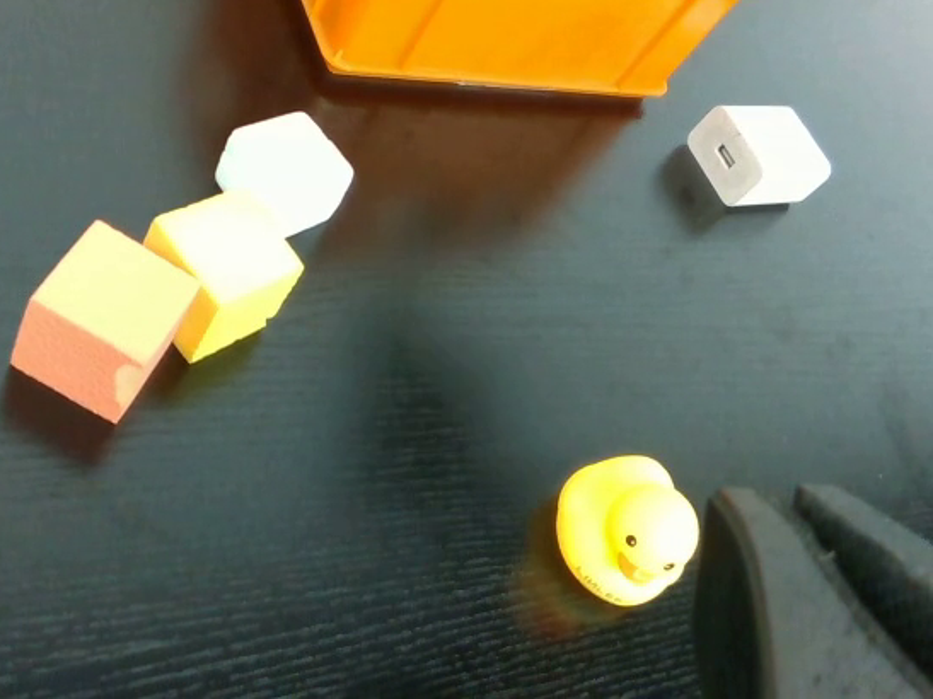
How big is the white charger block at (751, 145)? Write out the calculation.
Actual span ≈ 6.0 cm
Endpoints: (725, 105), (789, 202)
Apparent span = √((789 - 725)² + (202 - 105)²) = 116 px
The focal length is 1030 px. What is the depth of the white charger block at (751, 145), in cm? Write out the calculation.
Distance from the camera = focal length · actual span / apparent span = 1030 · 6.0 / 116 = 53.3 cm
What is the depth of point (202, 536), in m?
0.309
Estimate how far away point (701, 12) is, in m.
0.504
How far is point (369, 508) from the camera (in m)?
0.339
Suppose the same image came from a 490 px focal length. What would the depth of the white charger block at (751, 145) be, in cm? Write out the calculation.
Distance from the camera = focal length · actual span / apparent span = 490 · 6.0 / 116 = 25.3 cm
